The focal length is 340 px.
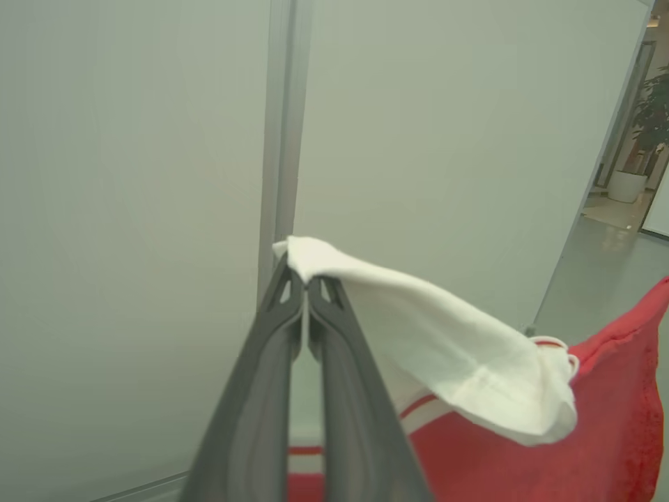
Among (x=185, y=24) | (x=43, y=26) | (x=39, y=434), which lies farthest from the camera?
(x=39, y=434)

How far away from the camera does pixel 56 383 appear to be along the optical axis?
0.540 m

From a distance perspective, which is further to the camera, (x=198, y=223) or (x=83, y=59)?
(x=198, y=223)

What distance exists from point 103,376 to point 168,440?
0.743 feet

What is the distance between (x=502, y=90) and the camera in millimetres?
821

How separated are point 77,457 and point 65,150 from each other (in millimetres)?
592

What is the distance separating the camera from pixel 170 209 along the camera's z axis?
1.767 feet

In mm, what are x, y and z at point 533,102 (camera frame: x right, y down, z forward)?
(497, -374, 891)

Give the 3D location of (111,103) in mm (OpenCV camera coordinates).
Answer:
(-320, -214, 446)

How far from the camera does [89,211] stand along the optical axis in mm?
477

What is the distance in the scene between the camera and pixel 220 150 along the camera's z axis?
548 mm

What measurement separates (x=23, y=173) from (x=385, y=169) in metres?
0.634

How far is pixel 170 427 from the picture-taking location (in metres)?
0.690

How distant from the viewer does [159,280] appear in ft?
1.876

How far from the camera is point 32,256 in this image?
0.458 meters

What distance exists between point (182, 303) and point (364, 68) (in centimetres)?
55.4

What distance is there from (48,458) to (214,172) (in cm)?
63.0

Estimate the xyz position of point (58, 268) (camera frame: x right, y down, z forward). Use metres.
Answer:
(-0.432, 0.028, 0.482)

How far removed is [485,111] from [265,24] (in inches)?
21.59

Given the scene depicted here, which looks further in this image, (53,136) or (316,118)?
(316,118)

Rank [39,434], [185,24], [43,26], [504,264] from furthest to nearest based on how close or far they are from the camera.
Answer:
[504,264], [39,434], [185,24], [43,26]

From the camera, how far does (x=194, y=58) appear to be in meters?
0.481

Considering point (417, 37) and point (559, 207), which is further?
point (559, 207)
